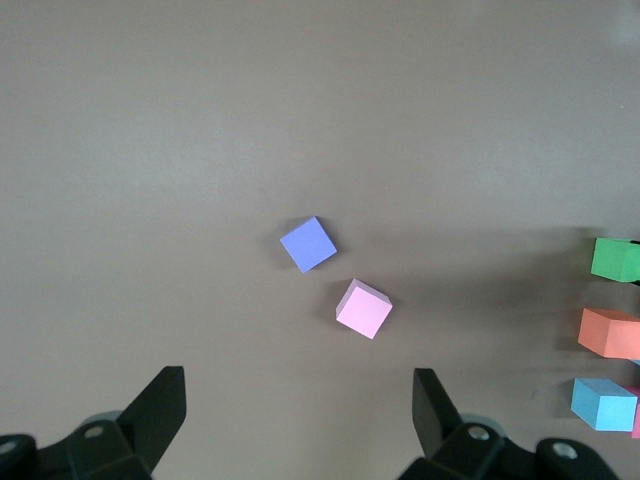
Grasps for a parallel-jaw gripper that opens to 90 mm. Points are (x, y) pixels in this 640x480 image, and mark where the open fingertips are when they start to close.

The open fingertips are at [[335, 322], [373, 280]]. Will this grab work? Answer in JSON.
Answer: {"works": true}

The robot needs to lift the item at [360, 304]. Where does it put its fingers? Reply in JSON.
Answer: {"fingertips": [[334, 316], [384, 289]]}

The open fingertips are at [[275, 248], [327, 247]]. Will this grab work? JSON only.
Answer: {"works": false, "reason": "finger_hits_object"}

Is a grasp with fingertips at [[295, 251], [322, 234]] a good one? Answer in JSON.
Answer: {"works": false, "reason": "too_narrow"}

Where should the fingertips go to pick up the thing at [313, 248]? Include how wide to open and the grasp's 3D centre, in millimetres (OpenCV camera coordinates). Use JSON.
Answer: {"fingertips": [[286, 257], [331, 228]], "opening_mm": 81, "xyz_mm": [-21, -2, 593]}

